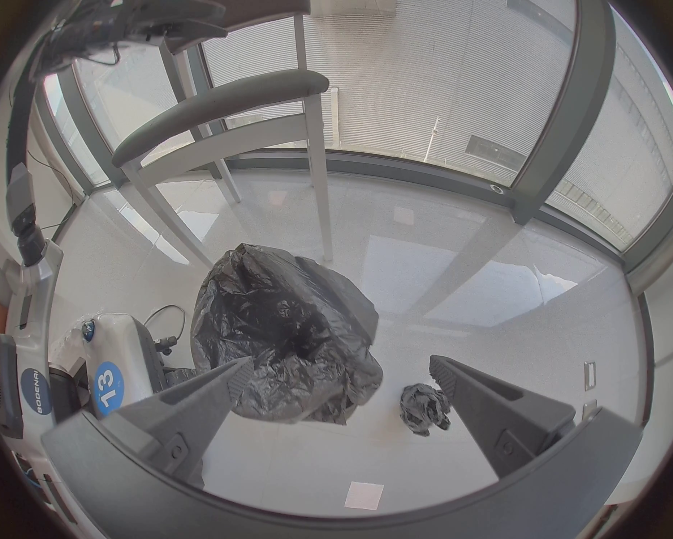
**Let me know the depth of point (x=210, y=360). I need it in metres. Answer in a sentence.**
It's about 0.210 metres away.

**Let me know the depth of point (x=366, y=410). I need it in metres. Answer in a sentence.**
It's about 0.356 metres away.

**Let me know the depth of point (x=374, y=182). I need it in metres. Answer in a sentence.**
It's about 0.731 metres away.

